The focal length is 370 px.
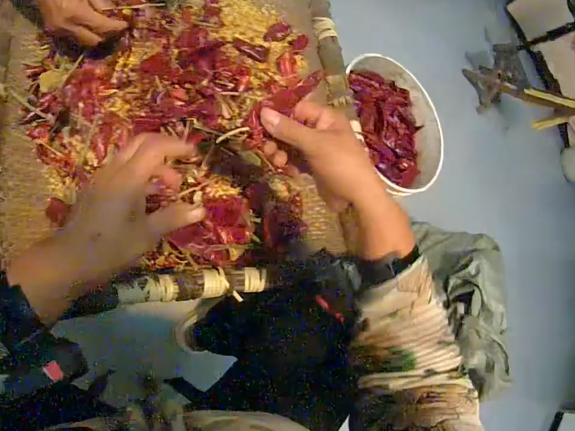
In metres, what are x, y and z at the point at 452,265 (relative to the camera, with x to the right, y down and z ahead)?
(0.463, 0.130, 0.945)

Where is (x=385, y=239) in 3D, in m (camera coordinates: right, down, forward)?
(0.088, 0.020, 0.320)

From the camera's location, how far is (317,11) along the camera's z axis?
0.649 m

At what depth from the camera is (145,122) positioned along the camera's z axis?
44.8 centimetres

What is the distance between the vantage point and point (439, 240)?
102.0cm

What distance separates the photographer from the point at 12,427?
0.177 meters

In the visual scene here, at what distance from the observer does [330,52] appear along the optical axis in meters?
0.618

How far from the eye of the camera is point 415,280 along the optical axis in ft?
1.045

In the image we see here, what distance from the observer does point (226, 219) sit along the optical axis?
1.587ft

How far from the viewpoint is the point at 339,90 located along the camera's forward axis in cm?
59.7

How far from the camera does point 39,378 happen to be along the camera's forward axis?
0.205m

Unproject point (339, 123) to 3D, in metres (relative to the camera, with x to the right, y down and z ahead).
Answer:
(0.049, -0.086, 0.333)
